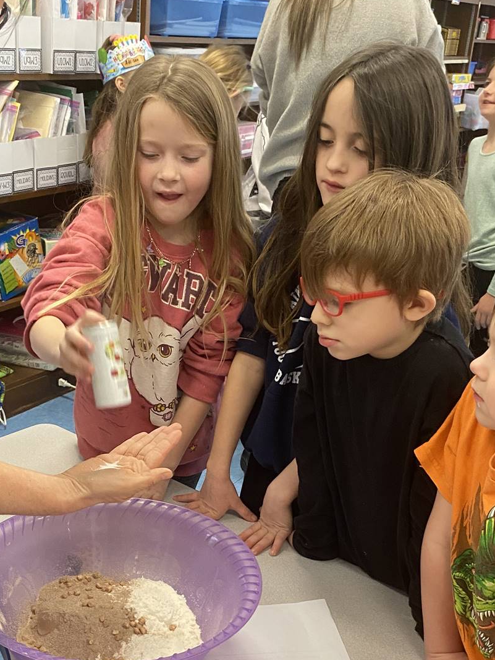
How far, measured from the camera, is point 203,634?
1.06m

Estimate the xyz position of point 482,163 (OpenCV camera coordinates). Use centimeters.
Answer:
(104, -73, 378)

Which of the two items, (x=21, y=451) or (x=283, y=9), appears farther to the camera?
(x=283, y=9)

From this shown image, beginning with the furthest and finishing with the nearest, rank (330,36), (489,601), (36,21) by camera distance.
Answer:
(36,21)
(330,36)
(489,601)

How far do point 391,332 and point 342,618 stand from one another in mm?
426

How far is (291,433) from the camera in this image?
4.93 feet

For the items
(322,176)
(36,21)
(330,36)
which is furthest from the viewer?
(36,21)

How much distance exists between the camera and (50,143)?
10.9ft

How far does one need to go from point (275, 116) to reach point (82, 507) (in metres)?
1.75

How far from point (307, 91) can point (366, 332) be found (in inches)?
53.9

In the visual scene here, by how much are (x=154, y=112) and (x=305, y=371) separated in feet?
1.82

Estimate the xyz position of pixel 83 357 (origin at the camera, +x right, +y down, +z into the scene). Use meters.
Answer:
(-0.25, 0.04, 1.22)

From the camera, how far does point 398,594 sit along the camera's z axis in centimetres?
123

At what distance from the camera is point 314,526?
1.29 m

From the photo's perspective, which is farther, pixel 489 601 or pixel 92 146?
pixel 92 146

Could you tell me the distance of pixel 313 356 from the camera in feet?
4.37

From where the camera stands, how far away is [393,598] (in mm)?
1221

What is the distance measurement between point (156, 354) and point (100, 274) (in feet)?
0.64

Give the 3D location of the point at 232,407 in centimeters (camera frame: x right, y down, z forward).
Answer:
(-3, 15, 157)

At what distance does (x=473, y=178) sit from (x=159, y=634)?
125 inches

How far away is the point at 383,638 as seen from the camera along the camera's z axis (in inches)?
44.1

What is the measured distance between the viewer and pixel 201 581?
45.0 inches

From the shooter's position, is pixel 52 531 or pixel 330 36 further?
pixel 330 36
